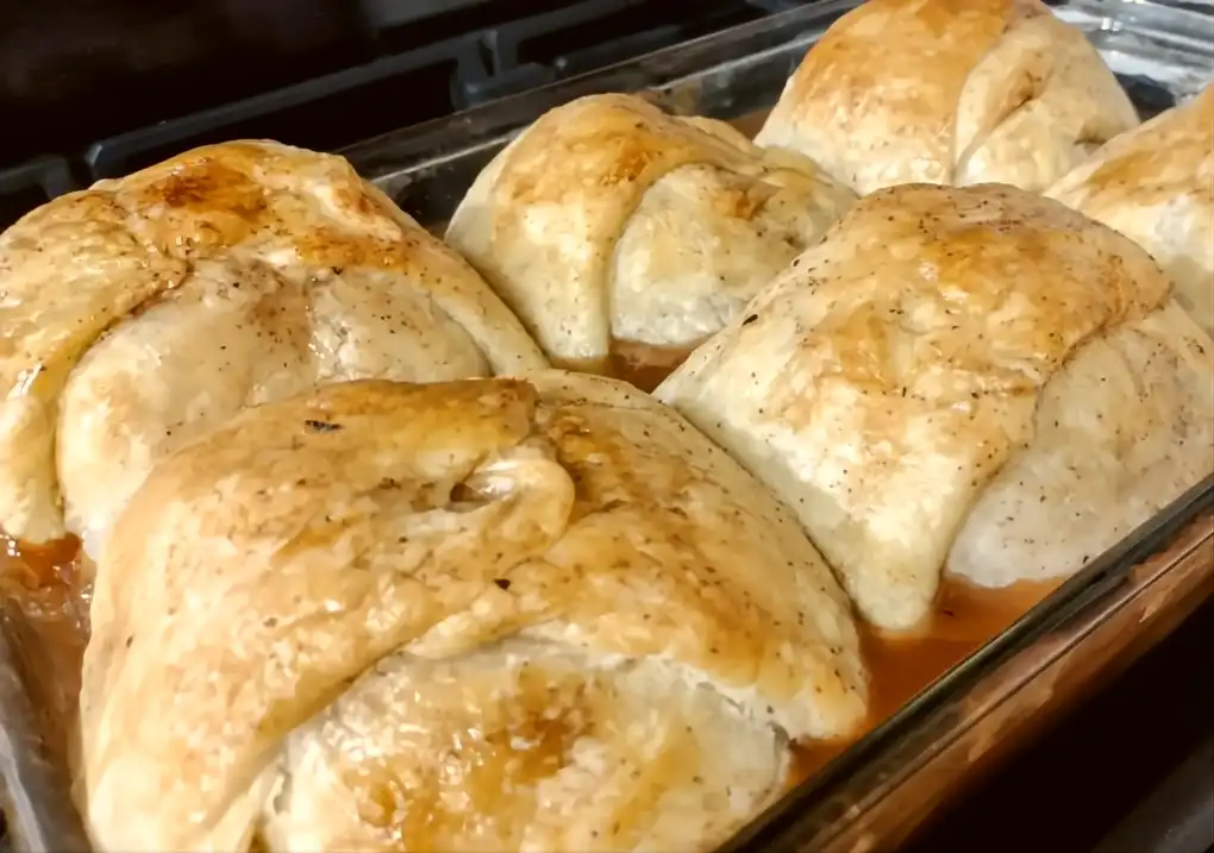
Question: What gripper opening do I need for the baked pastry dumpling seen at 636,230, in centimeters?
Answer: 9.5

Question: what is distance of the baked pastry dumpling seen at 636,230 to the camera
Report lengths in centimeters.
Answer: 44.3

